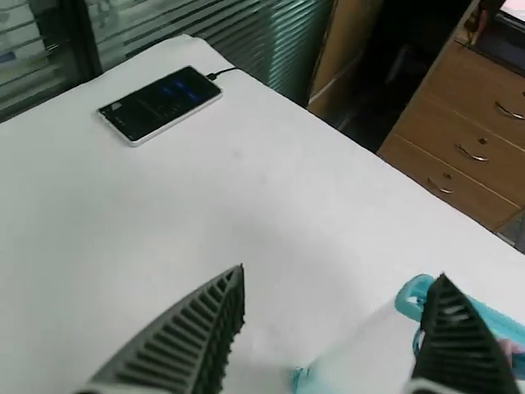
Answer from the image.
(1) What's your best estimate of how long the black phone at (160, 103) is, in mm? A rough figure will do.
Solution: 134 mm
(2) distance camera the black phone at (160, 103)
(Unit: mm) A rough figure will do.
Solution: 451 mm
